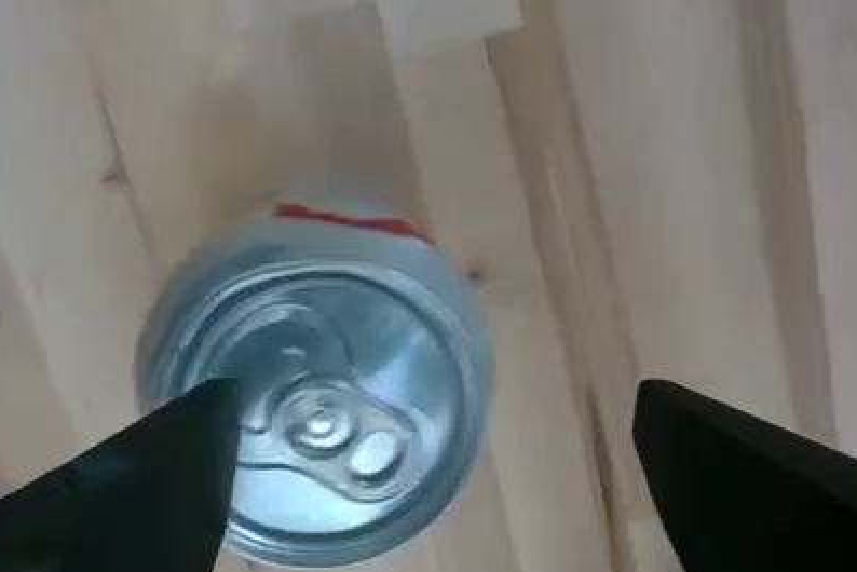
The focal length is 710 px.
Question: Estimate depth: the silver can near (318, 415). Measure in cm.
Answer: 11.1 centimetres

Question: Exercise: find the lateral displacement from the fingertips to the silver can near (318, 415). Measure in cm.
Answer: Left: 2.2 centimetres

